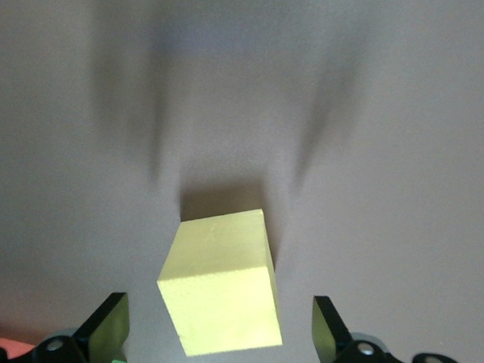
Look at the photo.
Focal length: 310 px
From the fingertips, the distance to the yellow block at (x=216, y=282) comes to 1.8 cm.
